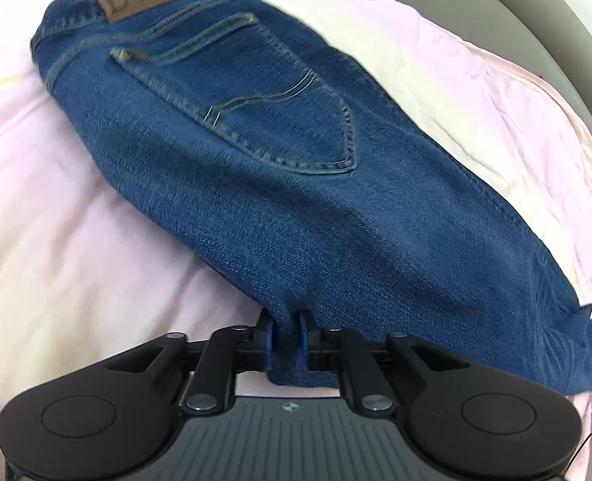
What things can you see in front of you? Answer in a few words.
Blue jeans, pale pink and cream bedding, black gripper fingers

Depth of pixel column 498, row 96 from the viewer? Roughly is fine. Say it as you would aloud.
four hundred seventy-two millimetres

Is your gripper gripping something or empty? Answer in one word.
Gripping

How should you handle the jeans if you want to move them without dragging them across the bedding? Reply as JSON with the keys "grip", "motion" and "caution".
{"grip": "keep a firm pinch on a thick fold of the denim", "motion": "lift straight up slowly until the fabric hangs clear, then move across", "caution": "avoid pinching the bedding underneath along with the denim"}

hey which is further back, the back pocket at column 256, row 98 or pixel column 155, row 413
the back pocket at column 256, row 98

